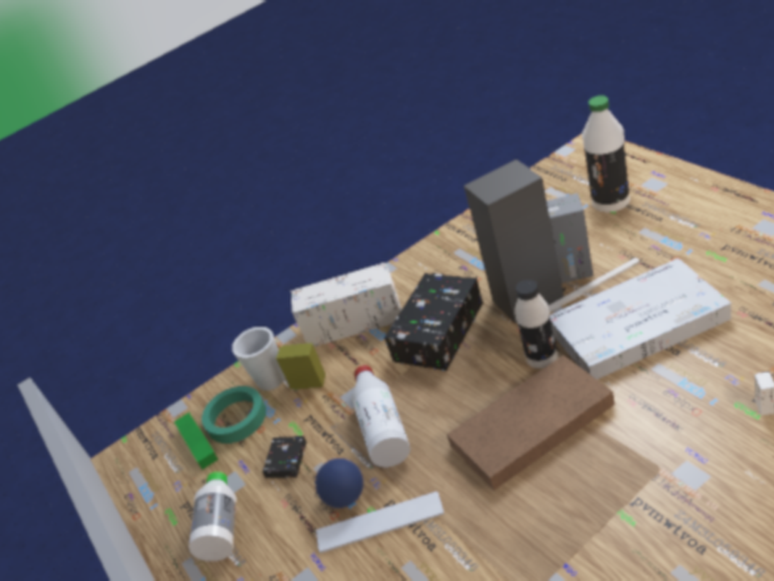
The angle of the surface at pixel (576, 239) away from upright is 0°.
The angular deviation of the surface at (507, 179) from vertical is 90°.
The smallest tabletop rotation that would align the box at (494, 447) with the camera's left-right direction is 32°.
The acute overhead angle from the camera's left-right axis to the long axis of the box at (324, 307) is 8°.
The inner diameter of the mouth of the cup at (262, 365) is 60 millimetres.
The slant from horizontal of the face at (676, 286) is 0°.
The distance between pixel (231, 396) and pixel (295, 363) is 132 millimetres.
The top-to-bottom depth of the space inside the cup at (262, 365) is 85 millimetres.
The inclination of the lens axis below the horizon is 38°.
